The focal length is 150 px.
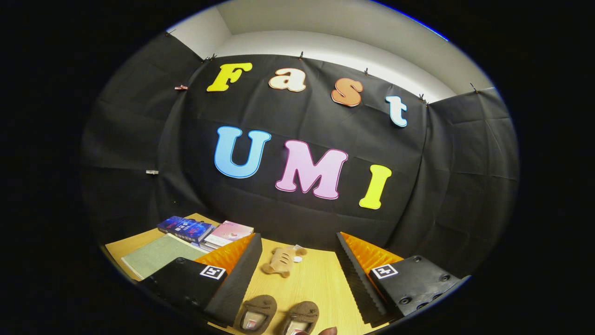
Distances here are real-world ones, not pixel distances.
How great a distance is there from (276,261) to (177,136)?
1120 millimetres

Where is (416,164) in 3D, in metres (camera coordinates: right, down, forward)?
(0.779, -0.074, 0.827)

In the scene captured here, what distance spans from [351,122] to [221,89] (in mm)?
935

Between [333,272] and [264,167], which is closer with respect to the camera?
[333,272]

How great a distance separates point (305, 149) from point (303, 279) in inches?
28.31

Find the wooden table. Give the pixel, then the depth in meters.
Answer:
(320, 279), 0.462 meters

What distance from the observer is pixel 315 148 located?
2.684 ft

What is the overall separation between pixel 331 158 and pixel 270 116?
1.462 ft

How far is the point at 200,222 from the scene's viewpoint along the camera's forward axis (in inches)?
24.37

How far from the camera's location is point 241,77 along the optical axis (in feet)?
2.674

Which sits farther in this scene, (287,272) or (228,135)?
(228,135)

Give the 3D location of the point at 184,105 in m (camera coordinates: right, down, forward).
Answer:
(-0.921, -0.610, 0.814)

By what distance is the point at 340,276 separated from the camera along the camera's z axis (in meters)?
0.486

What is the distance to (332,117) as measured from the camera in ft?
2.673

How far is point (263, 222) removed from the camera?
0.823 m

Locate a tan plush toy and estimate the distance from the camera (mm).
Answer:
(282,260), 503 mm

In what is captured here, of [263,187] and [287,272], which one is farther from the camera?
[263,187]

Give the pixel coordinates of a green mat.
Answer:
(155, 255)

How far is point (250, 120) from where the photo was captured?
82.0 centimetres

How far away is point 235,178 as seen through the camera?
0.825m
